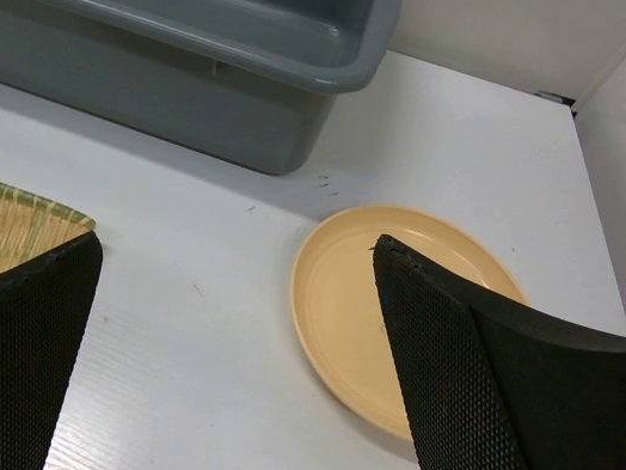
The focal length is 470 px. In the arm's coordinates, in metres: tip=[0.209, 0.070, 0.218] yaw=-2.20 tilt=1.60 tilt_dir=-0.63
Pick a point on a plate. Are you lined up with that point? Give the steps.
Plate: at (335, 300)
Going straight down, the gripper lands at: (204, 427)
Gap right in the image ≈ 0.098 m
Gap up in the image ≈ 0.096 m
Image right, in the arm's axes = (cos(yaw), sin(yaw)) = (cos(-2.20), sin(-2.20)) = (-0.589, -0.808)
Image up, in the arm's axes = (-sin(yaw), cos(yaw)) = (0.808, -0.589)
Move = gap right × image right + gap up × image up = 0.098 × (-0.589, -0.808) + 0.096 × (0.808, -0.589) = (0.020, -0.136) m
Target = tip + move = (0.209, 0.070) + (0.020, -0.136) = (0.229, -0.066) m
Distance to move = √(0.020² + (-0.136)²) = 0.137 m
Lined up (within 0.02 m)? 0.137 ≥ 0.02, so no
